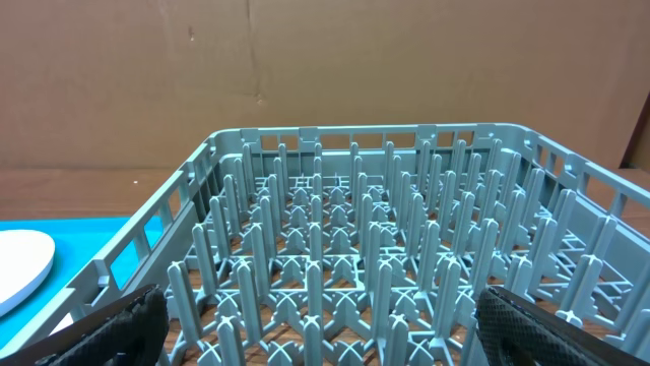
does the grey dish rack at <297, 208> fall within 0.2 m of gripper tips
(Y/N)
N
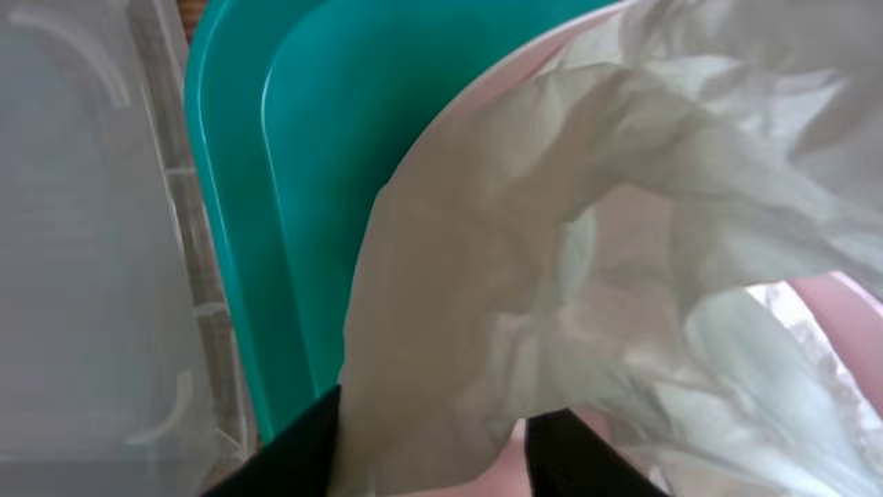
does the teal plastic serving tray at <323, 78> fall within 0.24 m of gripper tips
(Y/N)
Y
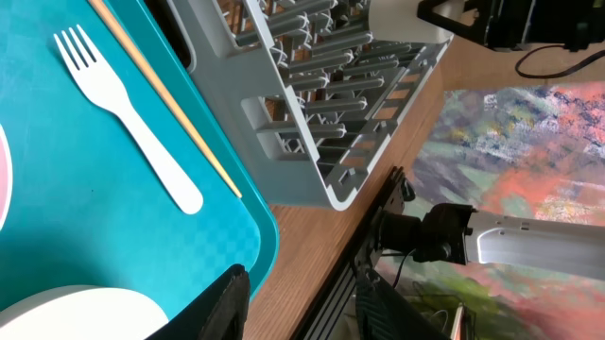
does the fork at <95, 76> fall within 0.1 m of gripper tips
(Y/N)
N
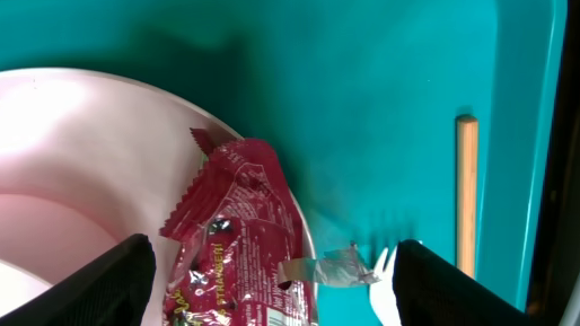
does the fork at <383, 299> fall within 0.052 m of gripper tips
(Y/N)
N
